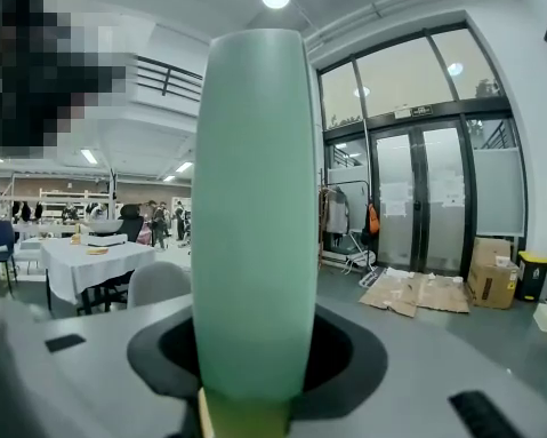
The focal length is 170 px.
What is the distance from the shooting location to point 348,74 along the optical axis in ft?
9.152

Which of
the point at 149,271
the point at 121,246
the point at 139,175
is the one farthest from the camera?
the point at 139,175

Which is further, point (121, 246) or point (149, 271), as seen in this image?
point (121, 246)

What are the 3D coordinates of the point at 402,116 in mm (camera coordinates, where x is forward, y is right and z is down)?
(2177, 2131, -1632)

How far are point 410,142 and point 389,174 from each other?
0.623m

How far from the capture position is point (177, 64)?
7.334ft

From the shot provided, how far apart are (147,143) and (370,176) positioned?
4.248 meters

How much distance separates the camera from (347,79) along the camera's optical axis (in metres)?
2.831

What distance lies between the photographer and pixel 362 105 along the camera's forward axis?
2686 mm

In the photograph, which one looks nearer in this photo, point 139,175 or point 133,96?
point 133,96

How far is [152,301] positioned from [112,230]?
871 mm

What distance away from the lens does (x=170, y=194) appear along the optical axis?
5946 millimetres

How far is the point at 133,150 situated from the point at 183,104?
6.311 feet

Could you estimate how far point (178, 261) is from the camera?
333.8 cm

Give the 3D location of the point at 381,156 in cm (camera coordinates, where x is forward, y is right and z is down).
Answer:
(257.5, 186.2, -104.4)

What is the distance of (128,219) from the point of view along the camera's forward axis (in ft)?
4.679

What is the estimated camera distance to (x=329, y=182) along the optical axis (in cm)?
329.7

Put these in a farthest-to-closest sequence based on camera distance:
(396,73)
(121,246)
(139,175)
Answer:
(139,175), (396,73), (121,246)

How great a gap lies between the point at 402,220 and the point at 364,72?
2920mm

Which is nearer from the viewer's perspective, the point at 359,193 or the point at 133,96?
the point at 133,96

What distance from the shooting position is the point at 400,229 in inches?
96.07

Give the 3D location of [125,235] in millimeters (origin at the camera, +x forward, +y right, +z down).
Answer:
(1119, -1199, 146)

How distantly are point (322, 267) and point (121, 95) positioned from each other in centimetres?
412.4
